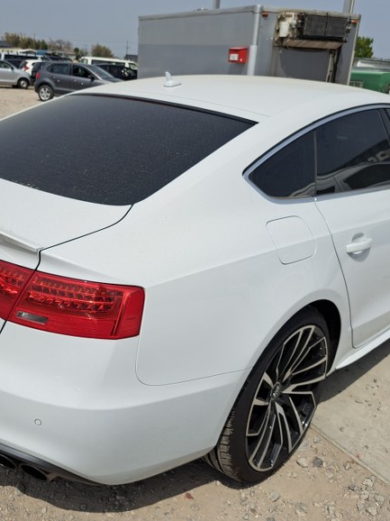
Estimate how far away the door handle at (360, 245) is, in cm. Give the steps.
Edge pixels: (346, 252), (372, 239)
Physical size ≈ 10.0 cm
Size in pixels = sqrt((372 - 346)^2 + (252 - 239)^2) = 29 px
Focal length ≈ 500 px
Distance = focal length * physical size / size in pixels = 500 * 10.0 / 29 = 172.4 cm
